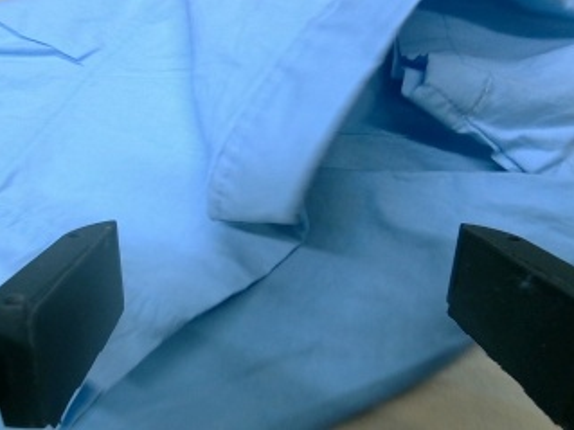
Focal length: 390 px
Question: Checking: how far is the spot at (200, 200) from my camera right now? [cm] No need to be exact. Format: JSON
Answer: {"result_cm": 15}

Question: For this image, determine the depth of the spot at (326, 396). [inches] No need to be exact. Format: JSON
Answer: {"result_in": 4}

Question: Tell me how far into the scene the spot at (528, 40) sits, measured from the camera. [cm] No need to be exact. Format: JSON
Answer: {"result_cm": 18}

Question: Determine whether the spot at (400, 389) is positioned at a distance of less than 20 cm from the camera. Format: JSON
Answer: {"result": true}

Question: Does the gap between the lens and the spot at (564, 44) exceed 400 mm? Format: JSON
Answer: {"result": false}

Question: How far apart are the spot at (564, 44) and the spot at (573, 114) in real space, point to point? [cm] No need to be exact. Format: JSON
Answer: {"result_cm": 4}

